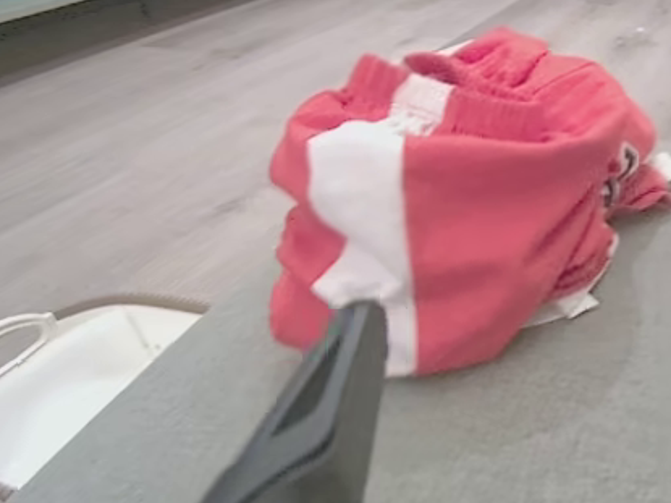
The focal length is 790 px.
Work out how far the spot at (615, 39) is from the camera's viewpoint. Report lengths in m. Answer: about 2.06 m
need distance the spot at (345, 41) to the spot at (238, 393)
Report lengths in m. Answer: about 1.98 m
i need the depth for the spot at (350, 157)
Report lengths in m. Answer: about 0.28 m
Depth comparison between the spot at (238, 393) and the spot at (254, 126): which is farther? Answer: the spot at (254, 126)
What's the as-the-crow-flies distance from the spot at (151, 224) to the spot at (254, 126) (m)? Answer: about 0.42 m
